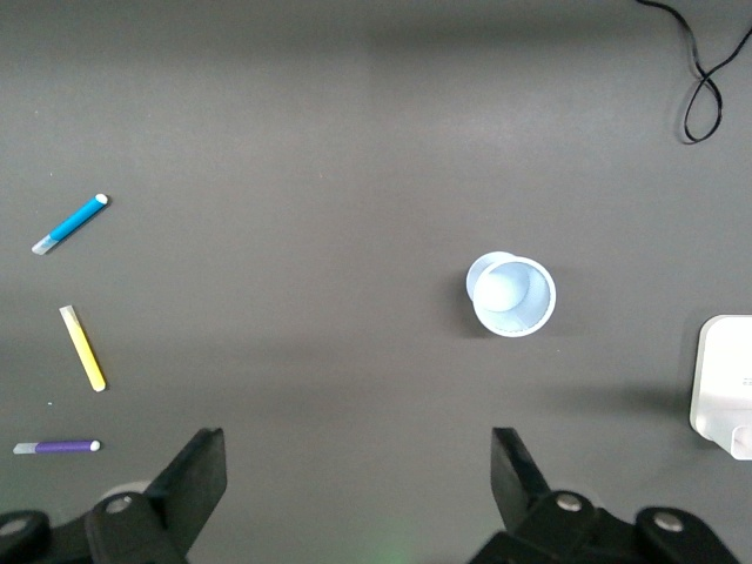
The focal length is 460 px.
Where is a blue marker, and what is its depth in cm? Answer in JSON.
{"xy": [98, 202], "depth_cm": 61.4}
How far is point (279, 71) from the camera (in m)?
0.571
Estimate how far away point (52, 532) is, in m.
0.103
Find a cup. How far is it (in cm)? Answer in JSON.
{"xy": [510, 288], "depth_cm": 59.1}
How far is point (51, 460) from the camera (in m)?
0.705
